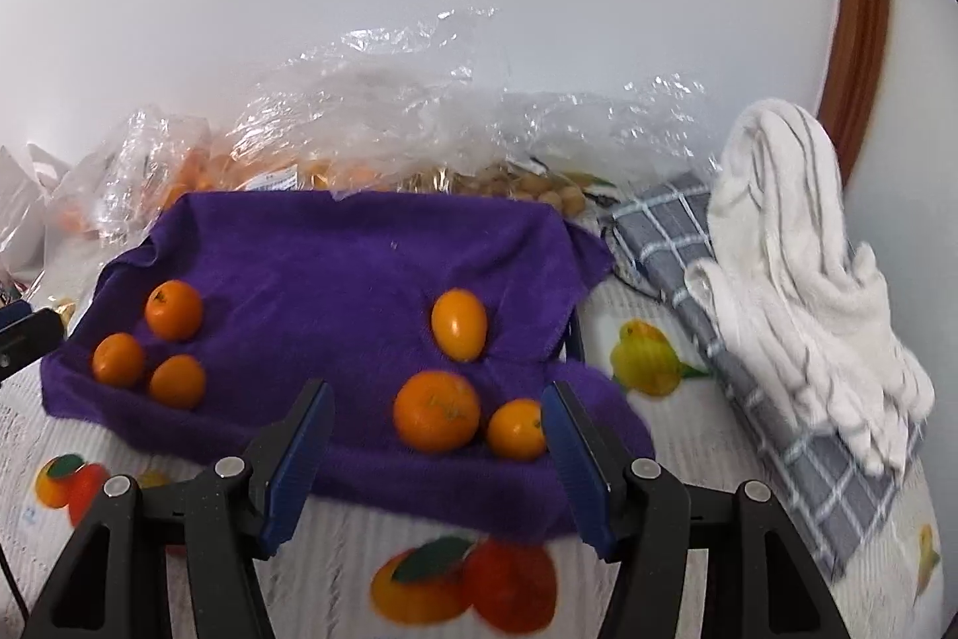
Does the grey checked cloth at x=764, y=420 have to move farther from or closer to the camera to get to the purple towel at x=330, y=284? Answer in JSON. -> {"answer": "farther"}
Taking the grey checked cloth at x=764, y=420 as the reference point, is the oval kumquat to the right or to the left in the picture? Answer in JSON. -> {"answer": "left"}
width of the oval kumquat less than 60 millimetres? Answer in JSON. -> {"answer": true}
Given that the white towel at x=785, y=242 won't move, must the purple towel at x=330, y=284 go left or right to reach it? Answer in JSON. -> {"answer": "right"}
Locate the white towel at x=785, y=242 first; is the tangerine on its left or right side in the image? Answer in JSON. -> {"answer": "left"}
